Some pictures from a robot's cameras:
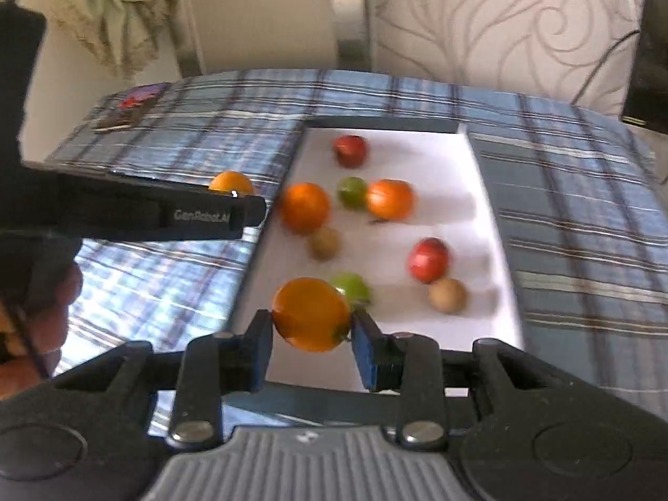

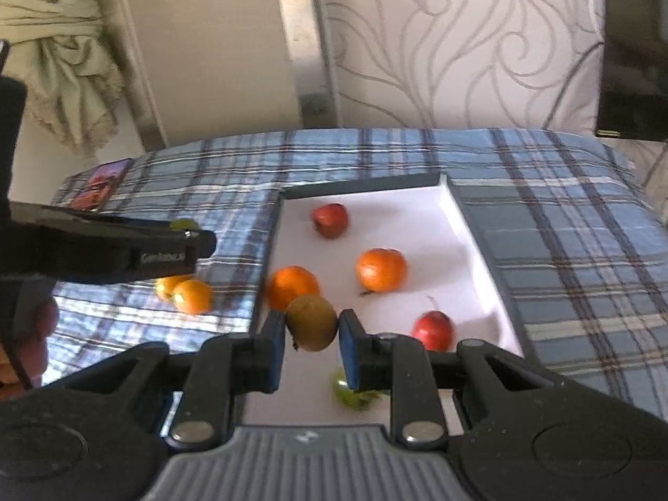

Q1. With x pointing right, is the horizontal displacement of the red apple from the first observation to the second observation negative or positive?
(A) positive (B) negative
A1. (B)

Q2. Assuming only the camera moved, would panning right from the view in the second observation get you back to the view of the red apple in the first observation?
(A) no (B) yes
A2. (A)

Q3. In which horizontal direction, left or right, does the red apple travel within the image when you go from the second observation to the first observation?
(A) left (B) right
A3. (B)

